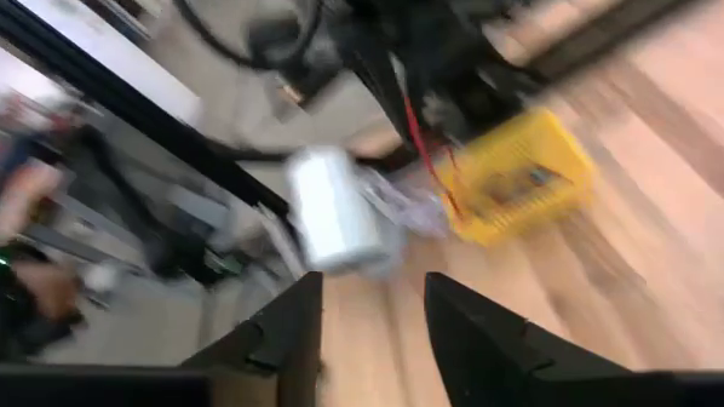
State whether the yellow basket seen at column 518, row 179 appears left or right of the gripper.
Right.

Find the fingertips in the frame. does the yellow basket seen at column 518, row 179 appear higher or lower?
Higher.

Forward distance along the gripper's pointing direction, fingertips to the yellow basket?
About 15.2 inches.

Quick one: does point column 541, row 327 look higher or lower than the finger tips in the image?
Lower.

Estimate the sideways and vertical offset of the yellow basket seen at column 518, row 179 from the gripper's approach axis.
8.6 inches right and 2.8 inches down.

